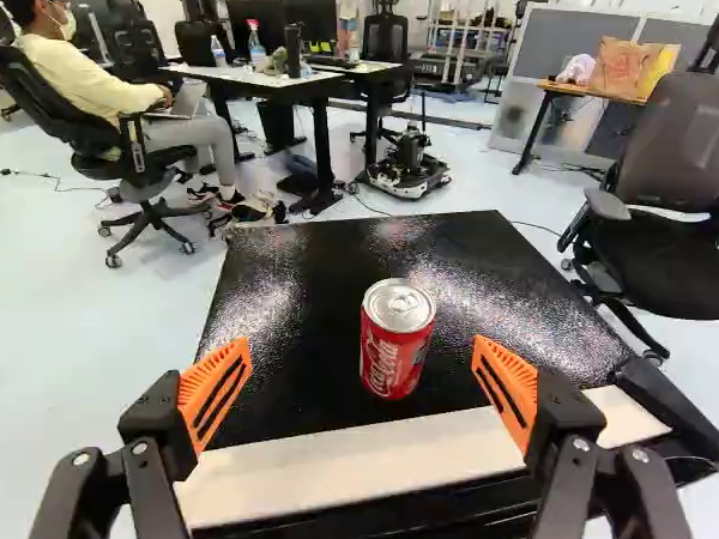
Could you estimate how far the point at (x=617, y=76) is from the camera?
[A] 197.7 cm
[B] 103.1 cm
A
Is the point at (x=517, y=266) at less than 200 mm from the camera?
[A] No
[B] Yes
A
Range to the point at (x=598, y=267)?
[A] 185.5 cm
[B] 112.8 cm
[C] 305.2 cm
B
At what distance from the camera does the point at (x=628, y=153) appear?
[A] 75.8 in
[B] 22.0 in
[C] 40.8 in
C
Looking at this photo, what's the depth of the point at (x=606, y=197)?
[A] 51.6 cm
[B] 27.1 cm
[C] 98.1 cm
C
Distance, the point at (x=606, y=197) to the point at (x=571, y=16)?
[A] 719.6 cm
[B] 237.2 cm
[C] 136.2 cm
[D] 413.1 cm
B
